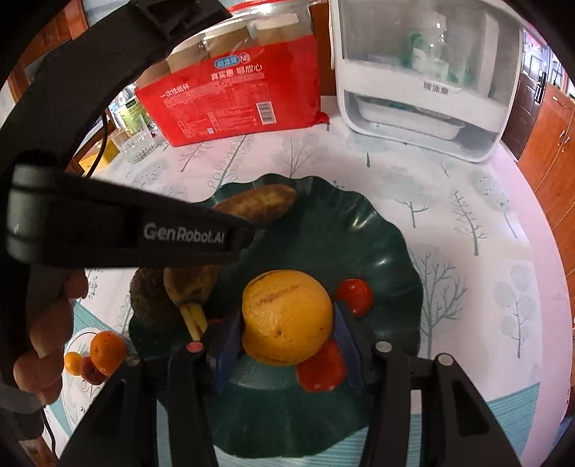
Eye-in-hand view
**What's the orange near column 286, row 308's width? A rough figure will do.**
5 cm

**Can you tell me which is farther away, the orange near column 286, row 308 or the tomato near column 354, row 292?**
The tomato

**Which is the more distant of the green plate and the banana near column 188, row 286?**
The green plate

